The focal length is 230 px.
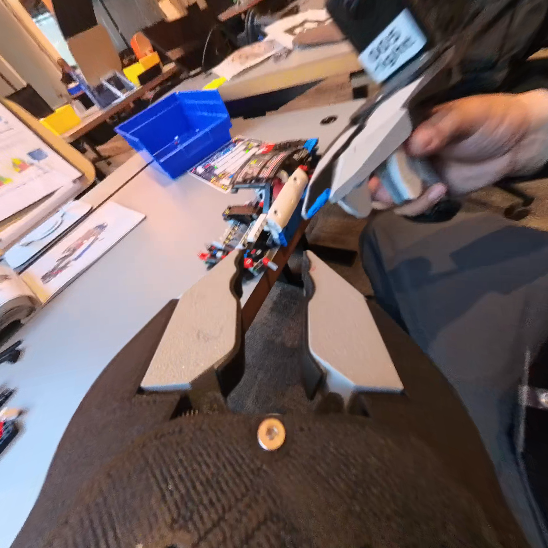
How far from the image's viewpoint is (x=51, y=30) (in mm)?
4111

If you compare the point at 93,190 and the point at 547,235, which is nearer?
the point at 547,235

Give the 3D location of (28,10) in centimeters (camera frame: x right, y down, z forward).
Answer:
(-454.2, -486.4, 424.7)

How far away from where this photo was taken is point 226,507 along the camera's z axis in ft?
0.133

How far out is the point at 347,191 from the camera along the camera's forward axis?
5.25 inches

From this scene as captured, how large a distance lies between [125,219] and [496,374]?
655 mm

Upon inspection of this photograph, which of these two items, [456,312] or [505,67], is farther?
[505,67]

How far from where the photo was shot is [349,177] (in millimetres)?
131

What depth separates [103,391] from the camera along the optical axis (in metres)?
0.061

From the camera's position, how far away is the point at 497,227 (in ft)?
1.042

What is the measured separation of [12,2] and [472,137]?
25.832 ft

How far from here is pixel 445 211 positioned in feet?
0.673

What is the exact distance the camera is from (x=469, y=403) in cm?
24.7

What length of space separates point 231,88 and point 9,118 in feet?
1.645

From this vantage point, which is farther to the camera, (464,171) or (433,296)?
(433,296)

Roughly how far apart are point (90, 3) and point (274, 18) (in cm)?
159.0

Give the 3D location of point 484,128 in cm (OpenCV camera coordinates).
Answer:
(14.8, -10.2, 16.2)

